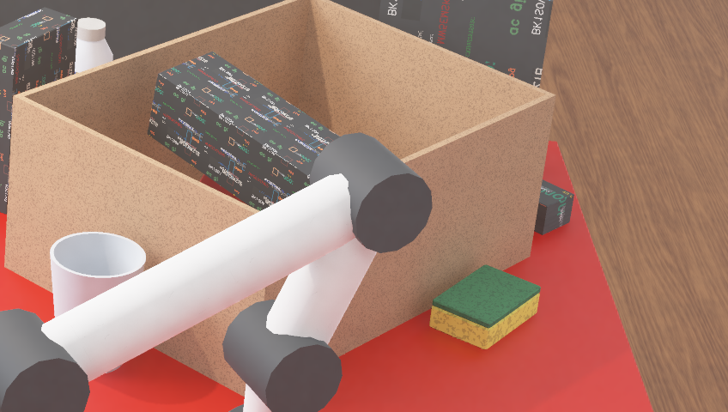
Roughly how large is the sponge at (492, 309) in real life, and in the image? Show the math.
Real size: about 7.6 cm
Opposite edges: (447, 291), (523, 322)
Size in pixels = sqrt((523 - 447)^2 + (322 - 291)^2) = 82 px
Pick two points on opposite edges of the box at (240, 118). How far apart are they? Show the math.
Real size: about 9.6 cm
Opposite edges: (204, 173), (263, 85)
Size in pixels = sqrt((263 - 204)^2 + (173 - 85)^2) = 106 px
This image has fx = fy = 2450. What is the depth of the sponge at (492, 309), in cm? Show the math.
Distance from the camera = focal length * real size / size in pixels = 2450 * 7.6 / 82 = 227.1 cm
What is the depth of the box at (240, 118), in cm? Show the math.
Distance from the camera = focal length * real size / size in pixels = 2450 * 9.6 / 106 = 221.9 cm
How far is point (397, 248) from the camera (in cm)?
187.7
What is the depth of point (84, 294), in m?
2.009
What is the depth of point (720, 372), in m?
3.947
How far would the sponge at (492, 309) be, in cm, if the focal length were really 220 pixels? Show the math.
Distance from the camera = focal length * real size / size in pixels = 220 * 7.6 / 82 = 20.4 cm
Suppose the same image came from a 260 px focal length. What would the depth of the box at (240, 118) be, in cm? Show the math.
Distance from the camera = focal length * real size / size in pixels = 260 * 9.6 / 106 = 23.5 cm
